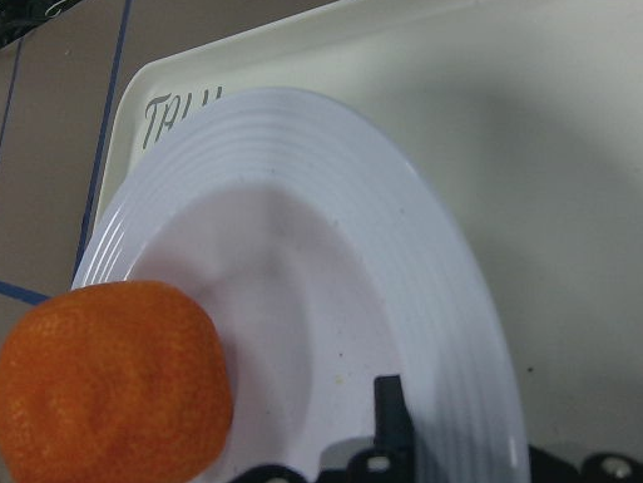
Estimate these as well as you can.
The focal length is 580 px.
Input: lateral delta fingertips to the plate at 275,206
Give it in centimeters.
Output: left 3.9
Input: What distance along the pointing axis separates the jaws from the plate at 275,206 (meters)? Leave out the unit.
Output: 0.014
